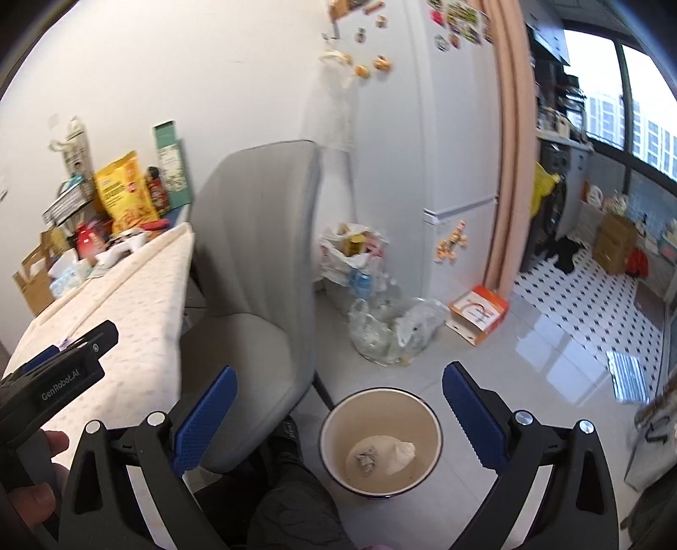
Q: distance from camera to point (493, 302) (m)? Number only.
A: 1.097
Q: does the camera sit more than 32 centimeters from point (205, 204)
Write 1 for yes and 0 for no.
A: 1
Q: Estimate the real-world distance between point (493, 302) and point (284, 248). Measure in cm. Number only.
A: 107.5
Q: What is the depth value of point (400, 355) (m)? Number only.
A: 1.009
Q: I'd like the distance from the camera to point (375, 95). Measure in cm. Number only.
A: 75.4
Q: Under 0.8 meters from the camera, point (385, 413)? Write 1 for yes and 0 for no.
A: 1
